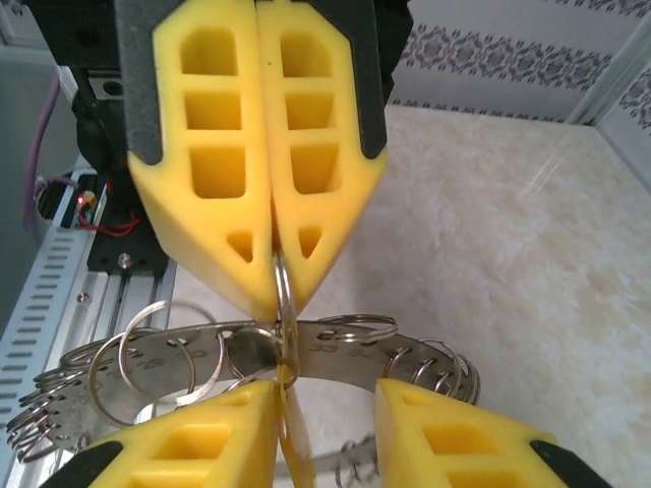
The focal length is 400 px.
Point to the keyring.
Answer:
(286, 305)

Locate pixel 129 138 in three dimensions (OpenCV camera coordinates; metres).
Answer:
(-0.036, -0.020, 0.073)

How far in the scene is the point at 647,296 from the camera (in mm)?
494

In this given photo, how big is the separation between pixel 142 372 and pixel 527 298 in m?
0.447

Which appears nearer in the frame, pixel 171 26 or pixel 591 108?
pixel 171 26

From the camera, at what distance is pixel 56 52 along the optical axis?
105mm

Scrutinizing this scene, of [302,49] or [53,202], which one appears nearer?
[302,49]

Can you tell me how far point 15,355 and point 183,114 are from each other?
1.163ft

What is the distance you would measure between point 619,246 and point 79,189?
688 mm

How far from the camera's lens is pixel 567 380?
40.0cm

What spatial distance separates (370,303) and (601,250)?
0.349m

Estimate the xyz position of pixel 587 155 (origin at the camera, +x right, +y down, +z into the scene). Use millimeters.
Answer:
(449, -160, 680)

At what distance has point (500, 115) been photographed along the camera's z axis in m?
0.786

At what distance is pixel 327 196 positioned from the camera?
0.264 feet

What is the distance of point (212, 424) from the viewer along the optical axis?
7.0 centimetres

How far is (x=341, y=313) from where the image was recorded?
402 mm

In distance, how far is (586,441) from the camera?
1.197 feet

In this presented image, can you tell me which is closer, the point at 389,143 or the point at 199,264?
the point at 199,264
